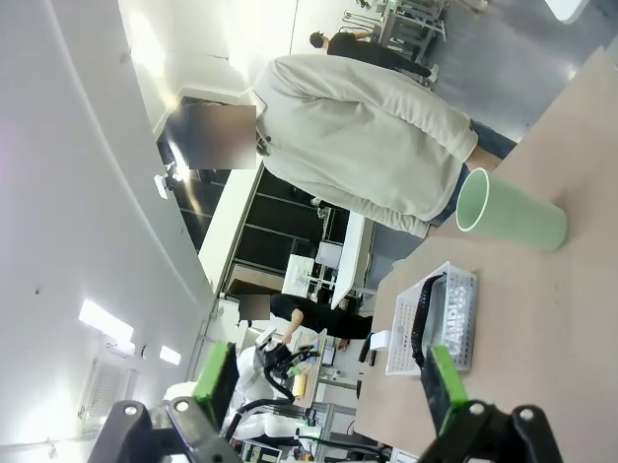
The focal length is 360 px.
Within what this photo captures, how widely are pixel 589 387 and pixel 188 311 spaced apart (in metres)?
4.649

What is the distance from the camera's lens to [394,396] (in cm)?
90.1

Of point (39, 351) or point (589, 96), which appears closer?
point (589, 96)

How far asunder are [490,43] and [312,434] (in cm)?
321.6

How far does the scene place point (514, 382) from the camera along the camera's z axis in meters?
0.443

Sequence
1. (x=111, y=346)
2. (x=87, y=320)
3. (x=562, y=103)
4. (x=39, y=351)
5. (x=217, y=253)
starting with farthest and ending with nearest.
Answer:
1. (x=217, y=253)
2. (x=111, y=346)
3. (x=87, y=320)
4. (x=39, y=351)
5. (x=562, y=103)

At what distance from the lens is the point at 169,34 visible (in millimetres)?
3698

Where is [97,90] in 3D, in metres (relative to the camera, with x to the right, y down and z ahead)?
(-1.296, -0.874, 1.802)

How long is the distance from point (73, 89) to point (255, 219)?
14.168 feet

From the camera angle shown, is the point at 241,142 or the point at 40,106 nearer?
the point at 241,142

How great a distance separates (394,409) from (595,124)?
32.41 inches

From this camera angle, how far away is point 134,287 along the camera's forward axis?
9.419 ft

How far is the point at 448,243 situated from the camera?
0.837 m

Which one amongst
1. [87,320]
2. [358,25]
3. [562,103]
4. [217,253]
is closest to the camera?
[562,103]

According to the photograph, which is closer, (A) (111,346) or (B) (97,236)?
(B) (97,236)

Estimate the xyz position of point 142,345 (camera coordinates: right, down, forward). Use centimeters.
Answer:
(-165.6, 112.3, 315.8)

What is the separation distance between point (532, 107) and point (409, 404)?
1743 mm

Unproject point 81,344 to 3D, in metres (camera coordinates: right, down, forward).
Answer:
(-1.637, 0.801, 2.111)

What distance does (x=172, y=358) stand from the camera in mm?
4089

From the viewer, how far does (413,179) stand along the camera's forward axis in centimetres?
86.7

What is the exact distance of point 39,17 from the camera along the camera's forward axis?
1130 millimetres

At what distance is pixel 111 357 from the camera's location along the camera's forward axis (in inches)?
100.84

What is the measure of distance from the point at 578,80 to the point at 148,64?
3.833 metres
